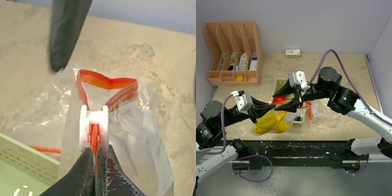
Taking depth into account, the spot at [160, 99] and the spot at [72, 10] are 58.1 cm apart.
The 3D distance between the spot at [85, 2] and the spot at [124, 19] comes to 82.2 cm.
Along the camera's viewing axis, the spot at [127, 69] is 75.1 cm out.
Looking at the spot at [85, 2] and the spot at [124, 19], the camera sits closer to the spot at [85, 2].
The straight-line distance between the spot at [78, 27] and the spot at [127, 69] is 63.2 cm.
The depth of the spot at [21, 162] is 55.4 cm.
The depth of the spot at [160, 99] is 67.8 cm.
